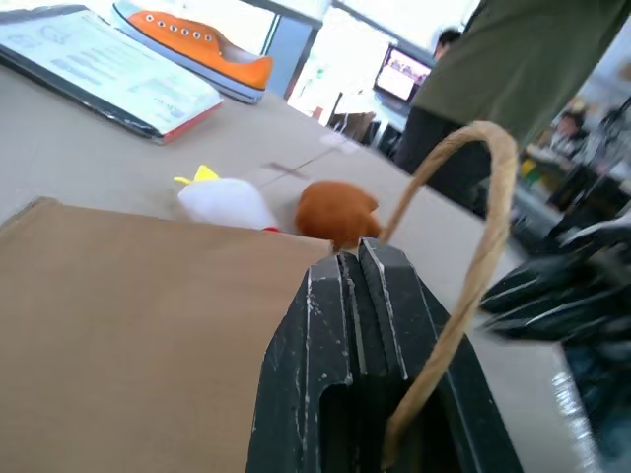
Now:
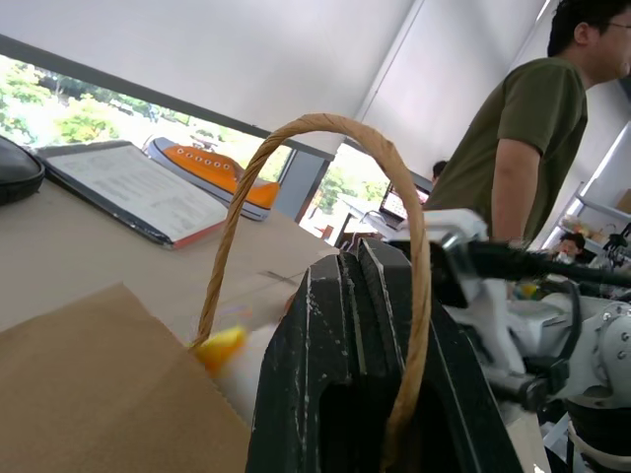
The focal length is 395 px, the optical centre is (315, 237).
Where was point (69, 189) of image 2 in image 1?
[21, 71]
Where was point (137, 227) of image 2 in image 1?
[116, 118]
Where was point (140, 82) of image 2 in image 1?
out of view
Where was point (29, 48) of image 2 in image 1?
out of view
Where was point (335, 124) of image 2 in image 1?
moved
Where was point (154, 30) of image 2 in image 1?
out of view
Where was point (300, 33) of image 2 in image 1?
out of view
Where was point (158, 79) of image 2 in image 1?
out of view
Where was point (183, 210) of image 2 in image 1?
[167, 94]
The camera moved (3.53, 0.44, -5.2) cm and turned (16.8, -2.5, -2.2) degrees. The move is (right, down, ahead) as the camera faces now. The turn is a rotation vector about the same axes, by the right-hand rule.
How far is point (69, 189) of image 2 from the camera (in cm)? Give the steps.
Same point in image 1: (21, 71)
Lens distortion: small
Without the rotation = (21, 71) rotated by (-16.8, 2.5, 2.2) degrees = (71, 189)
Disparity in x = 71 - 69 = 2 px, too small to triangulate
Depth by eye ~ 49.5 cm
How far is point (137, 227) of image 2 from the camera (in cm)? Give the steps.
Same point in image 1: (116, 118)
Lens distortion: small
Without the rotation = (116, 118) rotated by (-16.8, 2.5, 2.2) degrees = (148, 232)
Disparity in x = 148 - 137 = 11 px
Pixels from centre = 148 - 315 = -167 px
Depth = (focal length * move right - pixels from centre * move ahead) / disparity = (395 * 3.53 - (-167) * (-5.2)) / 11 = (1394.35 - 868.4) / 11 = 525.95 / 11 = 47.8 cm
